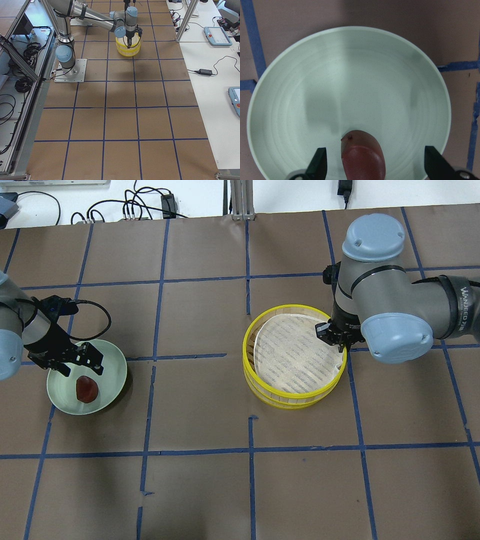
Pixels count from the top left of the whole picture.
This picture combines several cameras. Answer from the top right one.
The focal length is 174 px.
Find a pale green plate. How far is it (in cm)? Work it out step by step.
Pixel: (352, 75)
Edge pixels: (250, 103), (450, 103)
Apparent size = 450 - 250 = 200 px
True size ≈ 18.5 cm
Depth = focal length * true size / apparent size = 174 * 18.5 / 200 = 16.1 cm
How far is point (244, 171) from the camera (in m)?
0.192
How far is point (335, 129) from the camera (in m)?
0.191
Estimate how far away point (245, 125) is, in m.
0.180
